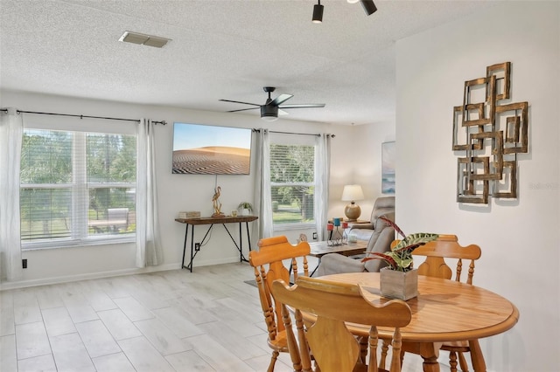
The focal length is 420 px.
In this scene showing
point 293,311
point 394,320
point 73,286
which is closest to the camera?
point 394,320

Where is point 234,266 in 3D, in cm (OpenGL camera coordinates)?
(-69, -122, -638)

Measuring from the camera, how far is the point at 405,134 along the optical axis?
3.22 meters

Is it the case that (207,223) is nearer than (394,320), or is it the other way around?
(394,320)

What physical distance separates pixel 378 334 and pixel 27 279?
17.1ft

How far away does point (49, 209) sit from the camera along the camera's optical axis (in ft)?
17.8

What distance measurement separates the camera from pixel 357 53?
3578 millimetres

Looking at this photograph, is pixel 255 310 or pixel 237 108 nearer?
pixel 255 310

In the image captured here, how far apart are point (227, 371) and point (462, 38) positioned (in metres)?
2.73

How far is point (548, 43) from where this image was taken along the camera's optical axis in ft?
7.82

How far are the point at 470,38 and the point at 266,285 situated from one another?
2.07 metres

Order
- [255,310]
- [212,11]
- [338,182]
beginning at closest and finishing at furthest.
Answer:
[212,11] < [255,310] < [338,182]

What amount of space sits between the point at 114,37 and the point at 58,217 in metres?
3.20

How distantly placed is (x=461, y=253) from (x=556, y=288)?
22.0 inches

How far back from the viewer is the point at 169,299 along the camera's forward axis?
457 centimetres

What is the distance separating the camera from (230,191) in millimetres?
6758

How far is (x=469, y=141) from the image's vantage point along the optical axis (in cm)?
276

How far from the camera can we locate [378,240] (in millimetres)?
3918

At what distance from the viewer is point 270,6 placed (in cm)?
262

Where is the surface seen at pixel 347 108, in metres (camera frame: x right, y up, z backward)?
(0.99, 1.14, -6.19)

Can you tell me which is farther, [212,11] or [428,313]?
[212,11]

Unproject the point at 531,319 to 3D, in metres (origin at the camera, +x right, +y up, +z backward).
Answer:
(1.46, -0.78, -2.45)

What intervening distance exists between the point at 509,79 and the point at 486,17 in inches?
17.9
